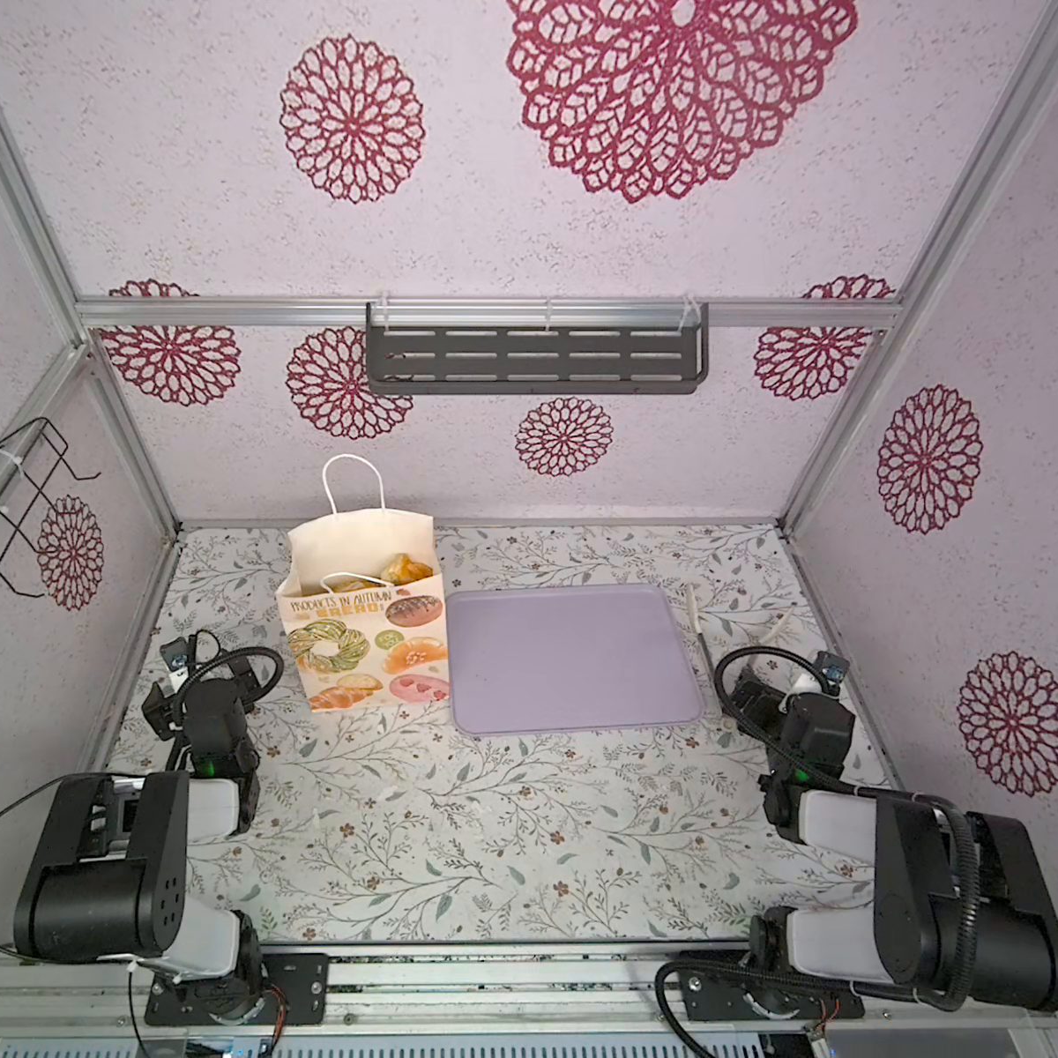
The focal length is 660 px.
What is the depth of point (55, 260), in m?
0.877
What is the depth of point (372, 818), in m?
0.885
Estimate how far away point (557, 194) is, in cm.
84.2
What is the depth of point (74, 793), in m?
0.494
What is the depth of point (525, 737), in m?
0.960
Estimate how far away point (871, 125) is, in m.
0.787
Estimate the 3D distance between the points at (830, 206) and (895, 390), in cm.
30.4
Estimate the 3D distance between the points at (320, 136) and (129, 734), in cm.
84.6
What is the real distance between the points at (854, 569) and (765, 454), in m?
0.248
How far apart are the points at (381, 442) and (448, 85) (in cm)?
52.4
